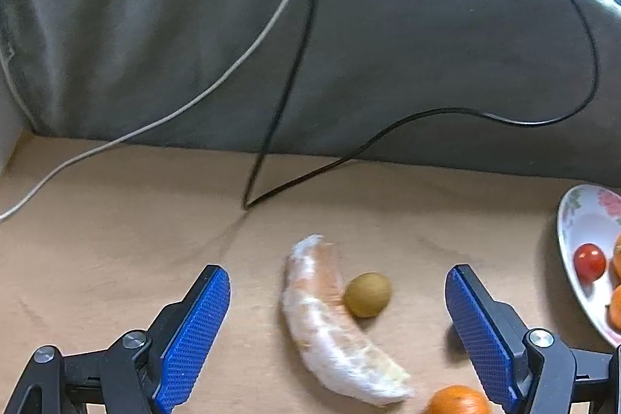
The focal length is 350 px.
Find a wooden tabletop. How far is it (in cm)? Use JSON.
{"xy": [122, 226], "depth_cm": 17.9}
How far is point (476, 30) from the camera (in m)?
0.19
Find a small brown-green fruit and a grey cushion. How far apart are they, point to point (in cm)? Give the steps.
Small brown-green fruit: pixel (368, 294), depth: about 16.8 cm
Grey cushion: pixel (289, 19), depth: about 18.0 cm
Offset in the image plane: about 15.5 cm
Depth offset = 18.0 - 16.8 = 1.2 cm
Straight-line distance = sqrt(offset in the image plane^2 + depth offset^2) = sqrt(15.5^2 + 1.2^2) = 15.5 cm
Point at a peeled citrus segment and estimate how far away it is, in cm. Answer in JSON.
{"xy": [334, 338], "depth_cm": 14.8}
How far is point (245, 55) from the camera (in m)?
0.19
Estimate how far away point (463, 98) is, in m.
0.23
